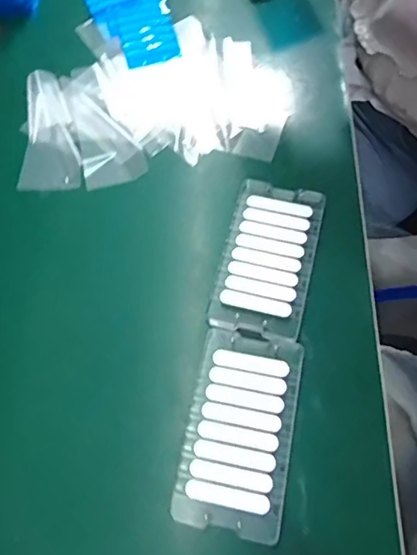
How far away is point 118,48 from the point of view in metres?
0.500

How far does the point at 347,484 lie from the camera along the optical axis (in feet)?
1.113

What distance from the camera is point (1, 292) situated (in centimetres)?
42.2

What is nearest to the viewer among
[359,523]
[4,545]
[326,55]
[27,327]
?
[359,523]

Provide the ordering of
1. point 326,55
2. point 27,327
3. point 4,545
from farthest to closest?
point 326,55 → point 27,327 → point 4,545

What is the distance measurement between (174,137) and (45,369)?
0.222 meters

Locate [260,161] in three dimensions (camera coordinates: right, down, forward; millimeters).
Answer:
(44, -100, 444)

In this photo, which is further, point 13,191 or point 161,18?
point 161,18

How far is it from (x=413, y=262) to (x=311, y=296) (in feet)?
2.810

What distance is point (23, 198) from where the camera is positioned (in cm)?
44.1

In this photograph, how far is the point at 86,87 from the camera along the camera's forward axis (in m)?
0.480

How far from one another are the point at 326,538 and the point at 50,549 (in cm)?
19.0

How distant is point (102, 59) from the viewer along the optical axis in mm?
494

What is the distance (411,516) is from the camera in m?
0.466

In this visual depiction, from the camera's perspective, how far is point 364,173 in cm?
65.9

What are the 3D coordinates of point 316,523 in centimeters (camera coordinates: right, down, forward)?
(6.6, 15.0, 33.1)

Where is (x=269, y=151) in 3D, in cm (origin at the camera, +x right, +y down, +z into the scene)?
(5.3, -10.9, 44.7)

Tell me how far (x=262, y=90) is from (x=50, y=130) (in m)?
0.194

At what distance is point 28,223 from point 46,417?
157mm

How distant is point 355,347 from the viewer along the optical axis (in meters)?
0.370

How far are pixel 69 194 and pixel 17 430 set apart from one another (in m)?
0.190

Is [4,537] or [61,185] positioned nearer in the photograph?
[4,537]

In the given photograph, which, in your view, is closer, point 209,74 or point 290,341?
point 290,341
